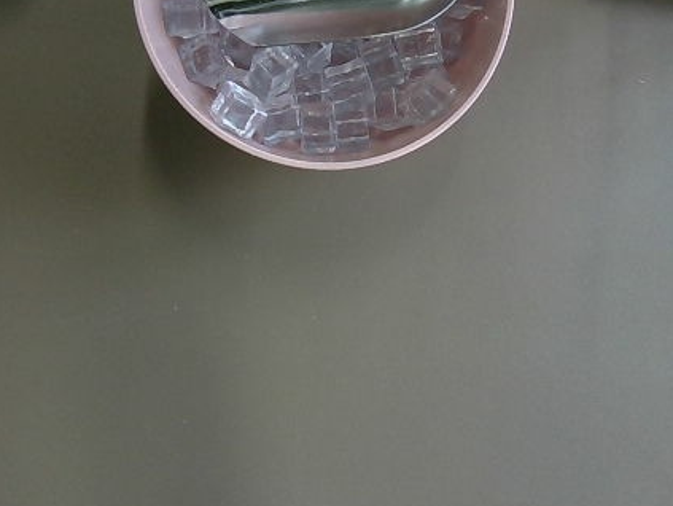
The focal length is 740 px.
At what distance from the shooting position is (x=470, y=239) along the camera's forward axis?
0.475 metres

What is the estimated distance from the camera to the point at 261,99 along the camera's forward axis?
0.406m

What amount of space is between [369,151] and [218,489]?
228mm

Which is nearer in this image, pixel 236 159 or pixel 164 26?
pixel 164 26

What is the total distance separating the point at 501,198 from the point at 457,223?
0.034 metres

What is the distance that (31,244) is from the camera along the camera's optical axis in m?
0.458

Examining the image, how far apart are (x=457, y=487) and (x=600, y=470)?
9.4 centimetres

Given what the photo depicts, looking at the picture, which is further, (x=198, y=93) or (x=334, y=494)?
(x=334, y=494)

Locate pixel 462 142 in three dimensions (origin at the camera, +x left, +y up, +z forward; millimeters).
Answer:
(-82, 72, 476)

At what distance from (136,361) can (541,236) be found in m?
0.269

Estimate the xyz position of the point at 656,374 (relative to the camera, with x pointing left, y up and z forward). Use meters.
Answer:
(-0.208, -0.079, 0.480)

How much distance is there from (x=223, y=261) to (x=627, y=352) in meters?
0.267

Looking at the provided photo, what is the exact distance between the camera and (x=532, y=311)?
1.563ft

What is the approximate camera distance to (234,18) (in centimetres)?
40.0

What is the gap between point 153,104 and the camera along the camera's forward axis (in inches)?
18.27

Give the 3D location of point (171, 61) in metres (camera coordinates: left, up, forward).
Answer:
(0.086, 0.100, 0.379)

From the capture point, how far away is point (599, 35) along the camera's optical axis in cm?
48.2

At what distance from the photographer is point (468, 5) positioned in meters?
0.409

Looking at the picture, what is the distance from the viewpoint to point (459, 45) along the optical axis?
0.410 meters

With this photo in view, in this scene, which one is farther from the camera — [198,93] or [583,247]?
[583,247]

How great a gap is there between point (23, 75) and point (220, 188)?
0.142 meters
